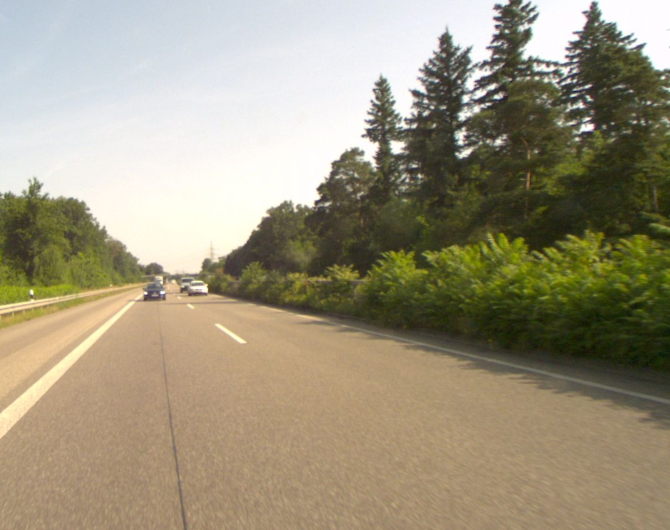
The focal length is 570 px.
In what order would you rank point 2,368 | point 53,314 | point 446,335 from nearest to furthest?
point 2,368 → point 446,335 → point 53,314

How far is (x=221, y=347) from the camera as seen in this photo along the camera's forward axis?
524 inches

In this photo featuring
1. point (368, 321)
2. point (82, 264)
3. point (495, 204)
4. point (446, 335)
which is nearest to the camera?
point (446, 335)

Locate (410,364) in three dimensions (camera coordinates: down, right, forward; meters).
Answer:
(1.82, 1.16, 11.30)

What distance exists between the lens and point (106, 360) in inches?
439

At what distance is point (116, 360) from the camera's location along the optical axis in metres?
11.2

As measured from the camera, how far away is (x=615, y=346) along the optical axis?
385 inches

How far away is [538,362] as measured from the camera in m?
11.5

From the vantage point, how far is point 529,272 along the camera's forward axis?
13.3m

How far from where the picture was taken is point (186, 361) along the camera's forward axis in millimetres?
11161

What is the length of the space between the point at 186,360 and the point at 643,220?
4782cm

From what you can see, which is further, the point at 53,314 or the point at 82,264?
the point at 82,264

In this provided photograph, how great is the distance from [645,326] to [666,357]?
0.47m

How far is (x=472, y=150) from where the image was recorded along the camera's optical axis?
227 feet

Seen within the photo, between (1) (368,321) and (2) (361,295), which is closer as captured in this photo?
(1) (368,321)

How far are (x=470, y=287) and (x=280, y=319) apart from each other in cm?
833

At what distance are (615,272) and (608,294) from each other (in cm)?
186

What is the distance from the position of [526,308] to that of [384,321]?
611 cm

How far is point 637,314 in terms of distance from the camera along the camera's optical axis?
32.6 feet

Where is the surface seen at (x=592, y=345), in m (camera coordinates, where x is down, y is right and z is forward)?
(1.26, 3.60, 10.36)

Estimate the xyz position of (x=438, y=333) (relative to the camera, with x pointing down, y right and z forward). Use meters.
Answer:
(1.64, 2.13, 14.98)

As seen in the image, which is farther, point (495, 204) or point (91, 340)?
point (495, 204)

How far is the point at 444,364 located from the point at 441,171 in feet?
201
